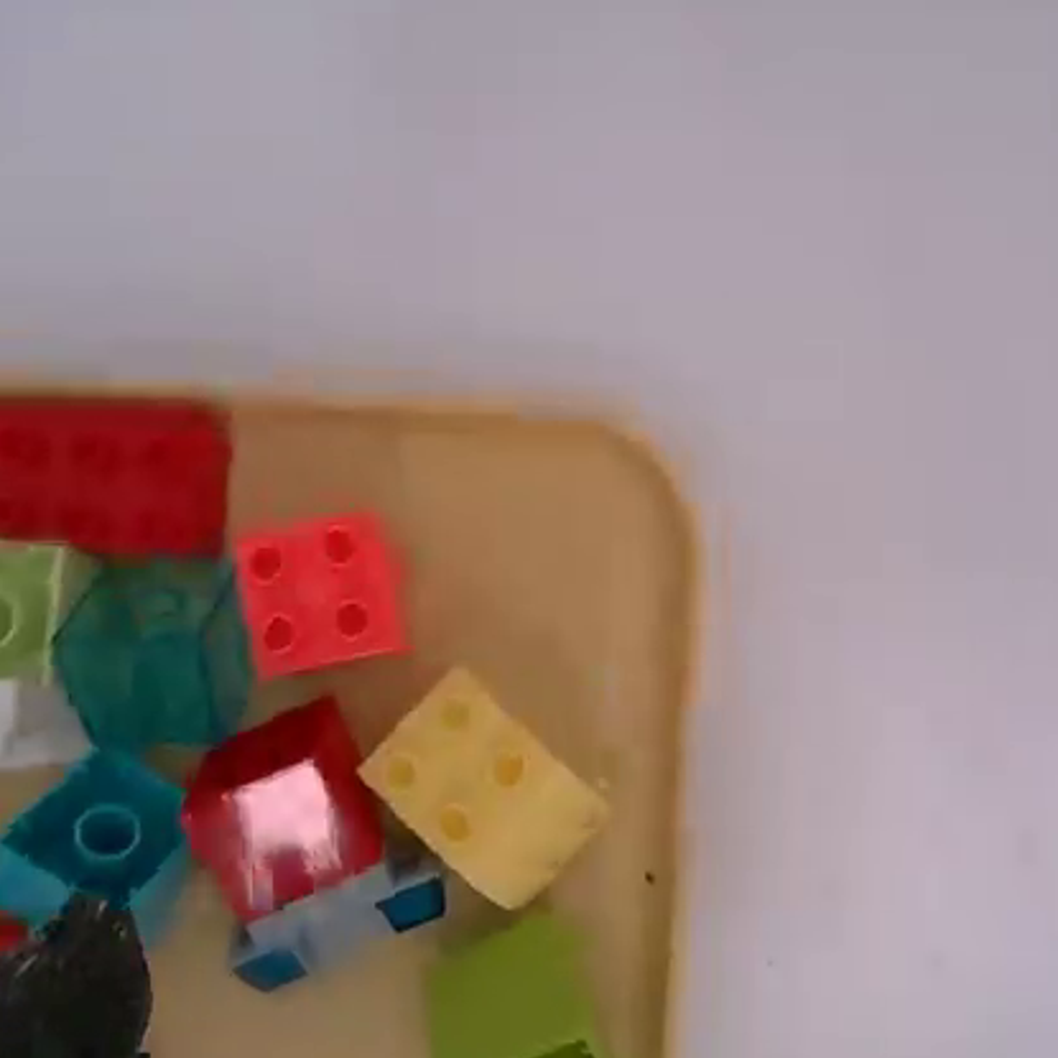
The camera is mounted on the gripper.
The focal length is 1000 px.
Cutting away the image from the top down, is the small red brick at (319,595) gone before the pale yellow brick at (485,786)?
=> yes
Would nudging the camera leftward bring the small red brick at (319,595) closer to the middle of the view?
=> yes
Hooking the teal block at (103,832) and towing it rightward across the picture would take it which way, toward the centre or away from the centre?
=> toward the centre
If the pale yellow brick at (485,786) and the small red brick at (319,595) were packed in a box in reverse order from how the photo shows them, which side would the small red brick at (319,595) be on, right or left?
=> right
